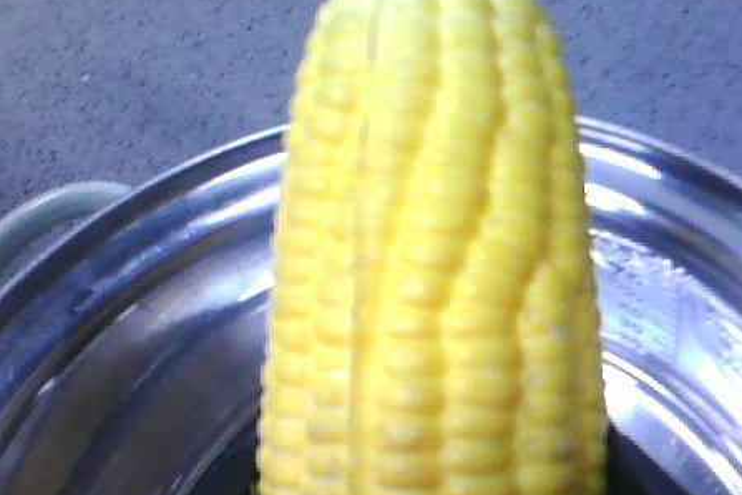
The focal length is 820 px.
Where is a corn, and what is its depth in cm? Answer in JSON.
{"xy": [432, 452], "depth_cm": 8.2}
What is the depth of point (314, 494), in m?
0.085
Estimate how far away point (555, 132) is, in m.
0.095
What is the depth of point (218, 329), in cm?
22.9
